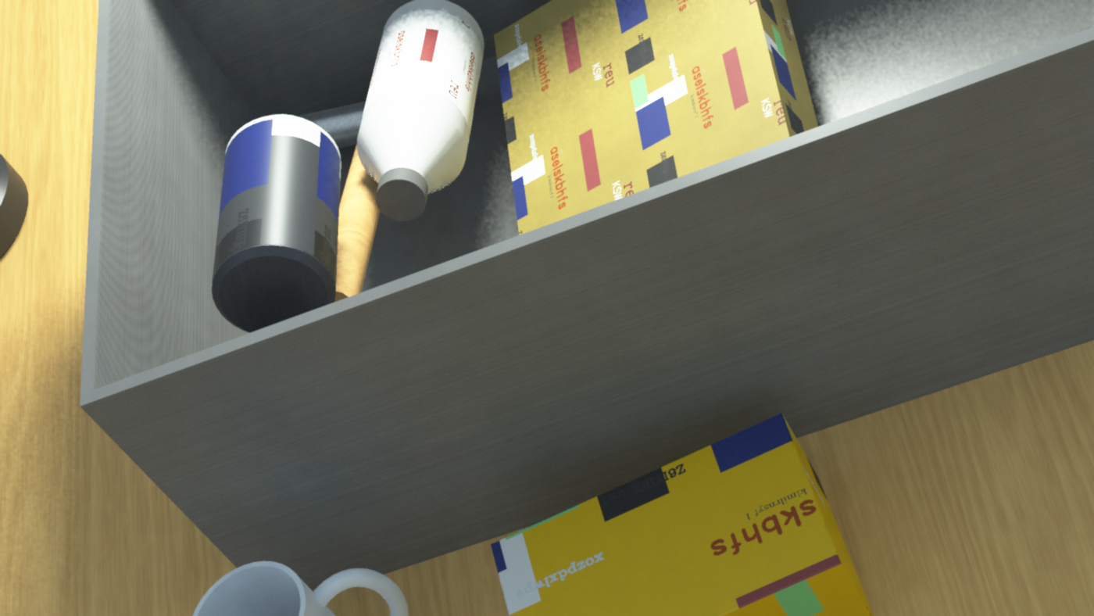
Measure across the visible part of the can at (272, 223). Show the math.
Actual size ≈ 6.4 cm
Opposite edges: (218, 221), (337, 226)
Size in pixels = √((337 − 218)² + (226 − 221)²) = 119 px
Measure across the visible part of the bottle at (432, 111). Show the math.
Actual size ≈ 6.6 cm
Opposite edges: (366, 100), (472, 119)
Size in pixels = √((472 − 366)² + (119 − 100)²) = 108 px
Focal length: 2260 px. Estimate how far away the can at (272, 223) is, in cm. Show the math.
Distance = focal length × actual size ÷ size in pixels = 2260 × 6.4 ÷ 119 = 121.5 cm
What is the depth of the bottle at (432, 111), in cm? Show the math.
Distance = focal length × actual size ÷ size in pixels = 2260 × 6.6 ÷ 108 = 138.1 cm
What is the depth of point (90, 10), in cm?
178.3
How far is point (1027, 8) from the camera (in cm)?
138.7
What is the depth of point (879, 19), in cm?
143.1
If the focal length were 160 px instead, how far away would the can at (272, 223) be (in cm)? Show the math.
Distance = focal length × actual size ÷ size in pixels = 160 × 6.4 ÷ 119 = 8.6 cm
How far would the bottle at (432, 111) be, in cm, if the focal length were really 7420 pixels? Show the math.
Distance = focal length × actual size ÷ size in pixels = 7420 × 6.6 ÷ 108 = 453.4 cm
